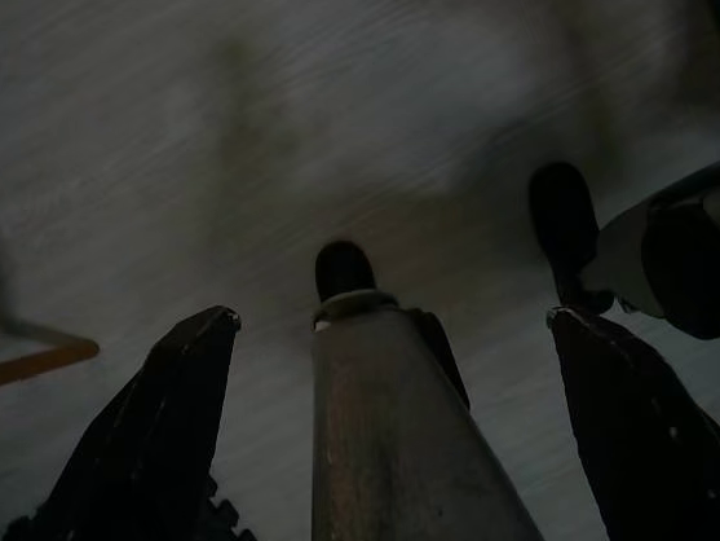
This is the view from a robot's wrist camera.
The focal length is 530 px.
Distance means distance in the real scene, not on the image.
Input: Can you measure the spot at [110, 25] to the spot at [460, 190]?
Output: Somewhere around 45.1 centimetres.
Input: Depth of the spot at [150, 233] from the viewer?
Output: About 62.9 centimetres.
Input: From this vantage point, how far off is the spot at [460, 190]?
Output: Looks like 62.1 centimetres.
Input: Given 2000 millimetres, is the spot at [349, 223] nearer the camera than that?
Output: yes
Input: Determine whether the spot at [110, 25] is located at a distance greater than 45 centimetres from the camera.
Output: yes
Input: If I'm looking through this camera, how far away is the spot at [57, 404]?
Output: The spot at [57, 404] sits about 66.0 centimetres away.
